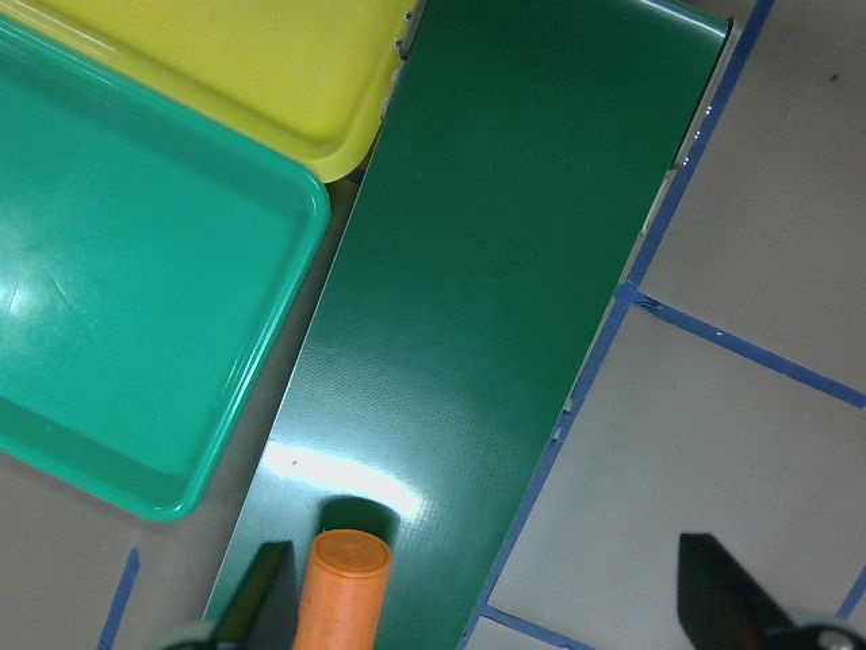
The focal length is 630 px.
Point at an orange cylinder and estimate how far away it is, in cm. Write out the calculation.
Position in the image: (349, 561)
Edge pixels: (305, 586), (382, 601)
Span in pixels = sqrt((382 - 305)^2 + (601 - 586)^2) = 78 px
Physical span: about 4.4 cm
Depth = focal length * physical span / span in pixels = 630 * 4.4 / 78 = 35.5 cm
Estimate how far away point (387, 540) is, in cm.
36.9
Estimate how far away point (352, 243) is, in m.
0.341
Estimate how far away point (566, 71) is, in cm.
32.7
